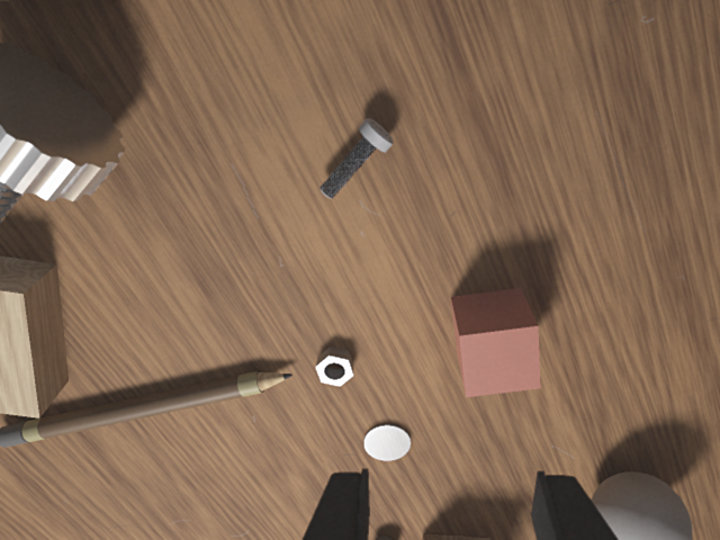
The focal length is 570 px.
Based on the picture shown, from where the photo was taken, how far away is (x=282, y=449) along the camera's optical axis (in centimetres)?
24.8

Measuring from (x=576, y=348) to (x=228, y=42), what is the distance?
0.17m

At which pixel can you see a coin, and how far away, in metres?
(387, 441), 0.242 metres

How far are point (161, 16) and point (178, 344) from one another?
118 mm

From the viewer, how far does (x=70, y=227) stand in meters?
0.20

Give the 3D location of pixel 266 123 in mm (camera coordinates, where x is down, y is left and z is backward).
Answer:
(-47, 30, -184)

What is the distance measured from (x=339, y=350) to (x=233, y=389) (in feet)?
0.14

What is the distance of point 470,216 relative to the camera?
196 mm

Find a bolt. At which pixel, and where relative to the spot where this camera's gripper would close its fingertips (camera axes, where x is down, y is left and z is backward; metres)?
(357, 156), offset (-0.081, 0.019, -0.065)

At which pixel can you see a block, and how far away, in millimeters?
[496, 342], 188 millimeters

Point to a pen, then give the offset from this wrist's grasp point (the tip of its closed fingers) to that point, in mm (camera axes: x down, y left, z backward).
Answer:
(138,407), offset (10, 106, -115)

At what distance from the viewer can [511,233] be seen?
0.20m

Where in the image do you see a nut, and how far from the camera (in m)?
(333,374), 0.225 m

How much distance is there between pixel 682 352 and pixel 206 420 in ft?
0.64

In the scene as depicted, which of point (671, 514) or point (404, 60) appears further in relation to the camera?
point (671, 514)

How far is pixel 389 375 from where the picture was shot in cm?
22.8

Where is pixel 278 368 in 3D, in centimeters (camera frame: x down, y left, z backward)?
(3.9, 3.3, -22.8)

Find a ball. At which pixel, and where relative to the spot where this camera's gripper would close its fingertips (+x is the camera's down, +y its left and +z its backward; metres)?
(642, 507), offset (0.049, -0.093, -0.105)

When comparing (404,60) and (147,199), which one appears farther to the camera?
(147,199)

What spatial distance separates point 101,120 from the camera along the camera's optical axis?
176 mm

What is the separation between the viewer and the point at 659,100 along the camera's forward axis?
0.577 ft

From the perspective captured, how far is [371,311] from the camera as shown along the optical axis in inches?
8.45
